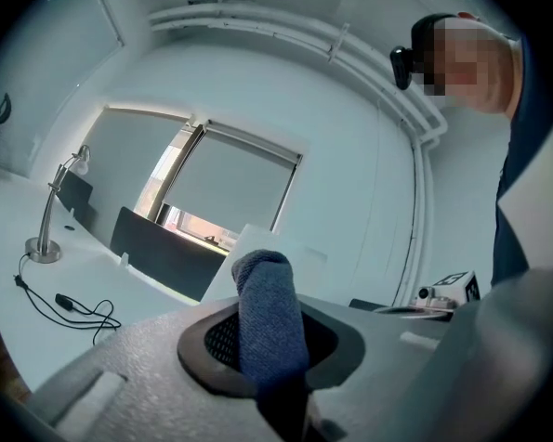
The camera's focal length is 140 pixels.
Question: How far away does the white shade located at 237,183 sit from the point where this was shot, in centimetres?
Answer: 85.4 centimetres

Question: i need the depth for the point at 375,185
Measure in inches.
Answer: 34.6 inches

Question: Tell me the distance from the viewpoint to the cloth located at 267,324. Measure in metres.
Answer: 0.060 metres

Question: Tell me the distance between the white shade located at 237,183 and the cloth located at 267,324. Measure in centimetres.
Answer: 87.9 centimetres

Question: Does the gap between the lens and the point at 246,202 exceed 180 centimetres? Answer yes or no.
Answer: no

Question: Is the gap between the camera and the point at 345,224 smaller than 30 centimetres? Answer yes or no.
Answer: no

